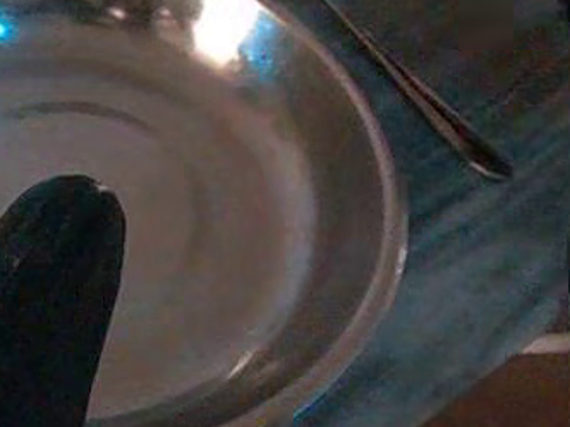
[request] Estimate the distance from the camera to the spot at pixel (354,14).
[reply] 0.274 metres
[request] Estimate the distance from the camera to the spot at pixel (206,153).
[reply] 0.206 metres
[request] Estimate the distance from the camera to the spot at pixel (394,407).
[reply] 0.182 metres
[request] Estimate the distance from the camera to the spot at pixel (543,321).
[reply] 0.215 metres
[request] Estimate the distance from the camera to the spot at pixel (464,57).
[reply] 0.281 metres
